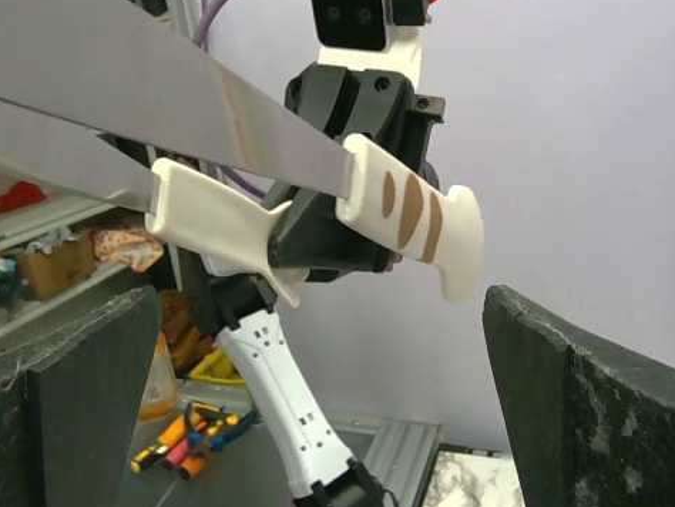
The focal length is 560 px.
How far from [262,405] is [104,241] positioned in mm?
2157

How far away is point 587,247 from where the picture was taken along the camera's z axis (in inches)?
27.41

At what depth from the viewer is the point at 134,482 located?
860 mm

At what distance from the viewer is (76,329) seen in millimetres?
113

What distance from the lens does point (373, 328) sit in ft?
2.811

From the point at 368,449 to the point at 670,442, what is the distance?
836 mm

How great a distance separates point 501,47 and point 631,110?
16.4 cm

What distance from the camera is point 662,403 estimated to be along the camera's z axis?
0.070 metres

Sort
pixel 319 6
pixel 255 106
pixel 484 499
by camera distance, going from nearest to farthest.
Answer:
pixel 255 106 → pixel 319 6 → pixel 484 499

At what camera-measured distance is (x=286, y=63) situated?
75.5 centimetres

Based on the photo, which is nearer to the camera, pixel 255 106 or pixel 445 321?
pixel 255 106

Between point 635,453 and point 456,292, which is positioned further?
point 456,292

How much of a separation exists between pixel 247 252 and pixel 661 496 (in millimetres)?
148

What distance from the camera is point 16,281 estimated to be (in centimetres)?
215.5

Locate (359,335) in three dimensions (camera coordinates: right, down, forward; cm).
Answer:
(3.4, 12.6, 87.1)

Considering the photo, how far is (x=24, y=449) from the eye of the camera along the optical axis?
9.0 cm

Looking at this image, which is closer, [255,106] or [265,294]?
[255,106]

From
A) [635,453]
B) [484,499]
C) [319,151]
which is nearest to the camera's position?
[635,453]

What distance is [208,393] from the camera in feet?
3.490

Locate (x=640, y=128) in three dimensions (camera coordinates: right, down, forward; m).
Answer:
(0.346, -0.142, 0.625)

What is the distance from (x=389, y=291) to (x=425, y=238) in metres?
0.659

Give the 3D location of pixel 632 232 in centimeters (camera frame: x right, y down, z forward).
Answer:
(35.8, -2.5, 67.0)

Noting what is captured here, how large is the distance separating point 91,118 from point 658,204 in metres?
0.710
